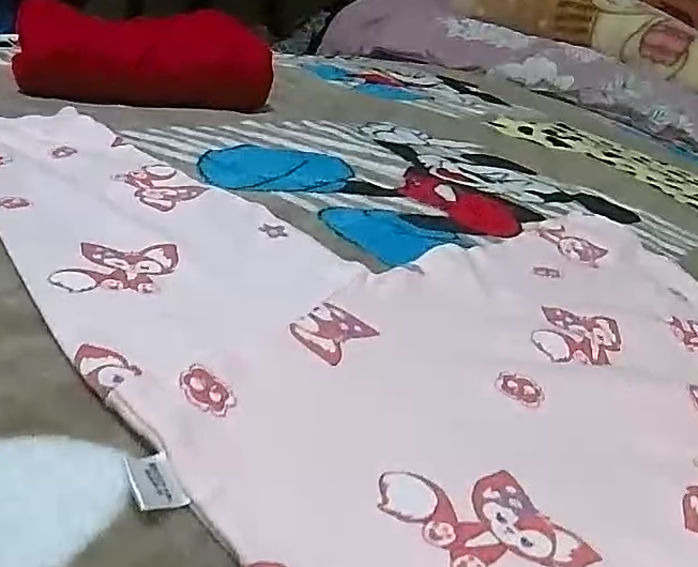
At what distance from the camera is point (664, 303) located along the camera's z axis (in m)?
0.381

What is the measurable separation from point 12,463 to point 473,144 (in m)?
0.575

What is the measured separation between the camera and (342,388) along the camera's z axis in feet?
0.760

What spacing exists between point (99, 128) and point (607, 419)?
31.0 centimetres

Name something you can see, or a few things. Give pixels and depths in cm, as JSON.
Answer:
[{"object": "pink printed garment", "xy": [474, 394], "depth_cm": 24.7}]

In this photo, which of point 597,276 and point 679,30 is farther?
point 679,30

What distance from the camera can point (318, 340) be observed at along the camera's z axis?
0.254 meters

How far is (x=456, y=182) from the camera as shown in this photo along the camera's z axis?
50.7 centimetres

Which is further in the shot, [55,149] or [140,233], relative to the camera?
[55,149]

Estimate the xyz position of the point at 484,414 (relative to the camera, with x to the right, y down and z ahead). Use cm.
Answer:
(4.1, 3.8, 23.6)

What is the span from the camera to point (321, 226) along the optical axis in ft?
1.185

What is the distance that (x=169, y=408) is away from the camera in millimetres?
202

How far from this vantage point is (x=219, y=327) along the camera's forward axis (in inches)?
9.81

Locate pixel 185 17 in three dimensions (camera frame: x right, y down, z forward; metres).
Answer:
(-0.129, -0.234, 0.659)

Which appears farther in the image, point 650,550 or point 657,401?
point 657,401

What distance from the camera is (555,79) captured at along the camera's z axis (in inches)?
52.94

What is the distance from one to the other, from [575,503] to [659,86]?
4.166 ft
